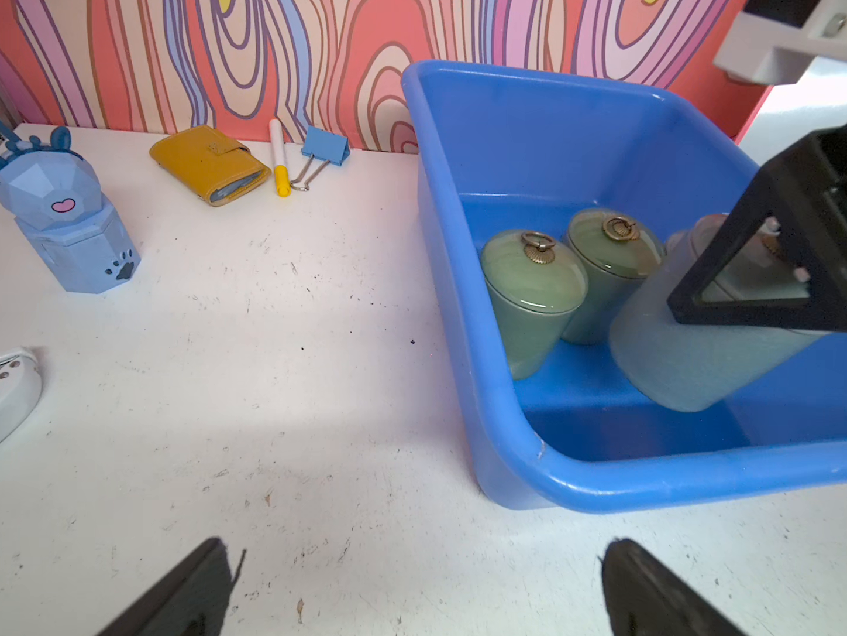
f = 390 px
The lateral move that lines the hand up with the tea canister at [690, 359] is 15.9 centimeters to the right.
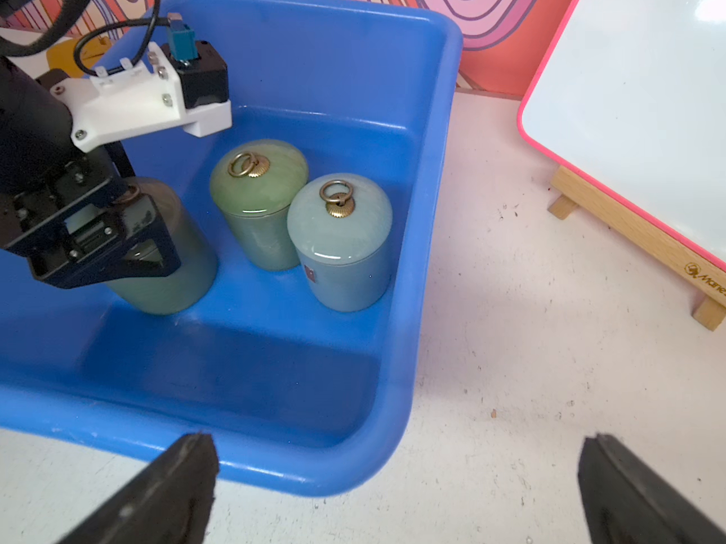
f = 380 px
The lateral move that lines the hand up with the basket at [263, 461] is 6.6 centimeters to the left.
